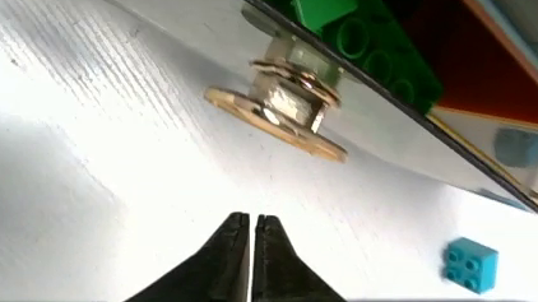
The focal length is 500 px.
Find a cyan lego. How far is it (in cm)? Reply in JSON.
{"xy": [468, 263], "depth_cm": 38.0}
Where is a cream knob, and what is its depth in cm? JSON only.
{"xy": [279, 101], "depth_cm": 12.4}
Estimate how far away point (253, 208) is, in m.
0.280
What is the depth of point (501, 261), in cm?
44.7
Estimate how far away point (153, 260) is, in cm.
25.3
